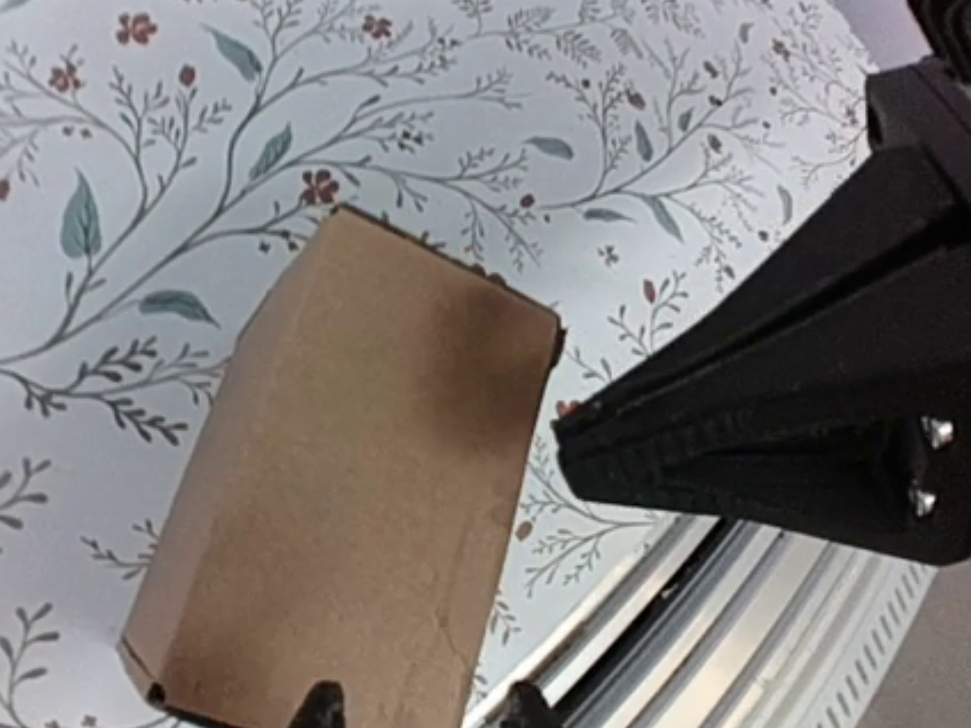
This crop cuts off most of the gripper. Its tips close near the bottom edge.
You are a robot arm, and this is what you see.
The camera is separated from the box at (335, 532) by 14.4 centimetres.
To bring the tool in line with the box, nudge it left.
